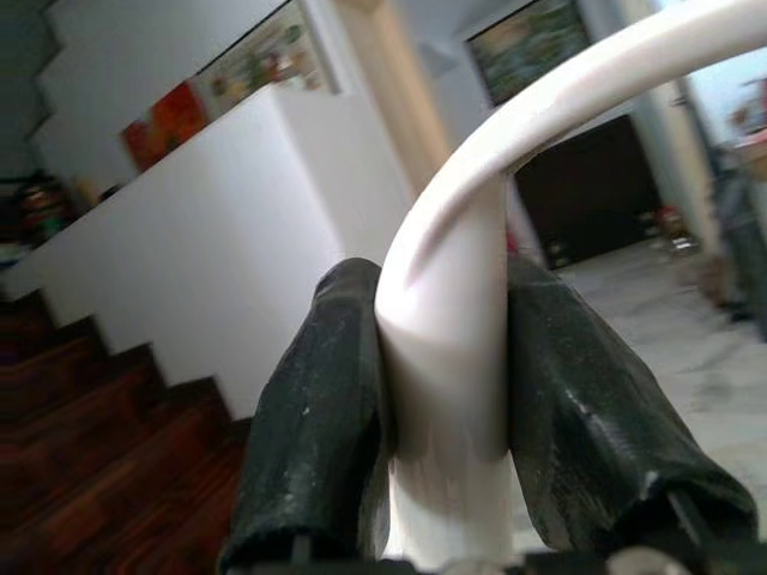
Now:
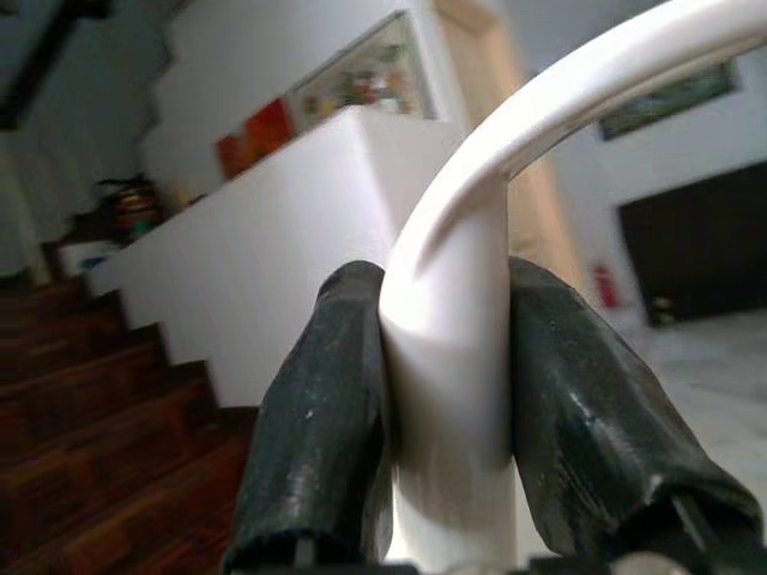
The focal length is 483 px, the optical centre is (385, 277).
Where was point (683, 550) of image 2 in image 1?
on the gripper
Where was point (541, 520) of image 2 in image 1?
on the gripper
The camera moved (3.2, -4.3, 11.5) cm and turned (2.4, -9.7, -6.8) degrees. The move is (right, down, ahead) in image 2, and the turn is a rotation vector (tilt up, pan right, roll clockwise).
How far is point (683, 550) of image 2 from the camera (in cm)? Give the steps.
Same point in image 1: it moves with the camera, so can't triangulate
Estimated depth ~ 7.2 cm
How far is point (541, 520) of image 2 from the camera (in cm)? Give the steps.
Same point in image 1: it moves with the camera, so can't triangulate
Estimated depth ~ 6.8 cm
